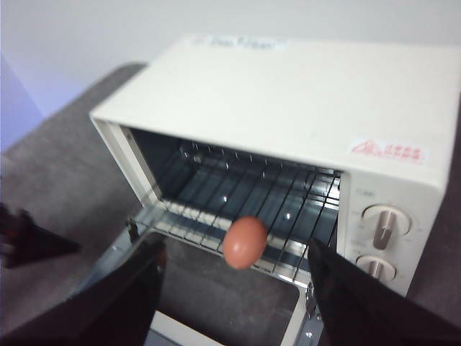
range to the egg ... 14.1 inches.
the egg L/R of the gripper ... Right.
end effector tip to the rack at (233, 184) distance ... 15.3 inches.
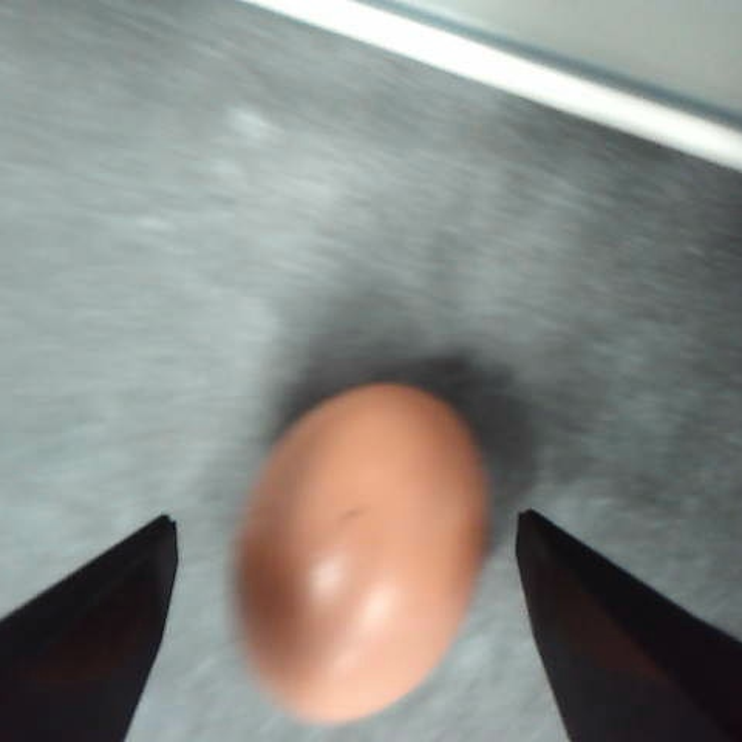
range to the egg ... 4.3 inches.
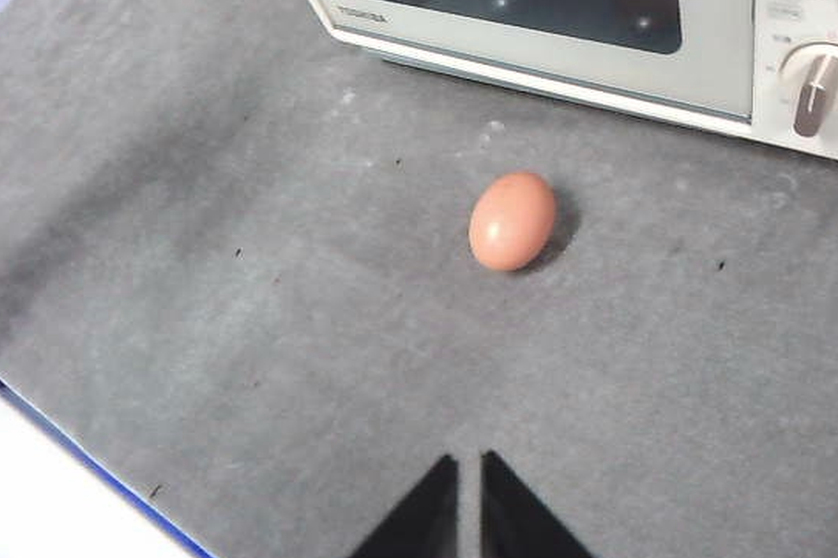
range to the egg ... 14.4 inches.
